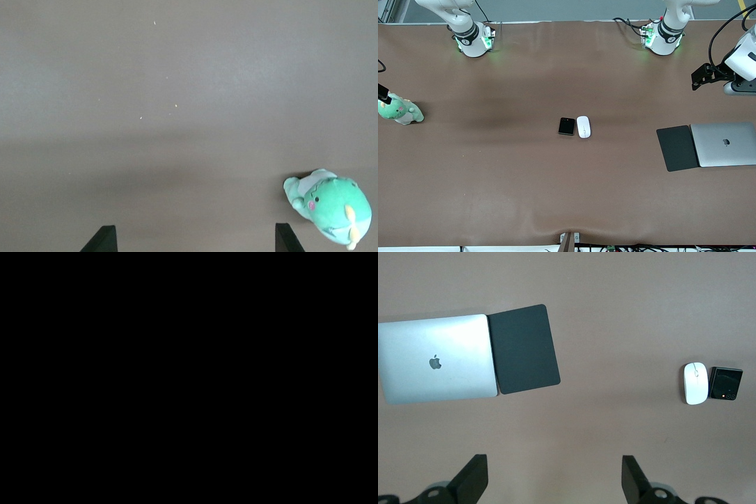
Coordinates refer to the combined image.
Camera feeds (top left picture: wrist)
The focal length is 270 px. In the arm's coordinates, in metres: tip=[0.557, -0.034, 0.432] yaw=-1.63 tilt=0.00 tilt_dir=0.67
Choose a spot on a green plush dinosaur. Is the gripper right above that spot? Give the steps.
Green plush dinosaur: pixel (330, 208)
Spot straight below the gripper: (207, 136)
Gap right in the image ≈ 0.203 m
Gap up in the image ≈ -0.099 m
Image right, in the arm's axes = (cos(yaw), sin(yaw)) = (cos(-1.63), sin(-1.63)) = (-0.059, -0.998)
Image up, in the arm's axes = (-sin(yaw), cos(yaw)) = (0.998, -0.059)
Move = gap right * image right + gap up * image up = 0.203 * (-0.059, -0.998) + (-0.099) * (0.998, -0.059) = (-0.111, -0.197) m
Target = tip + move = (0.557, -0.034) + (-0.111, -0.197) = (0.446, -0.231) m
Length of the move = sqrt((-0.111)^2 + (-0.197)^2) = 0.226 m
Lined up (within 0.02 m)? 0.226 >= 0.02, so no
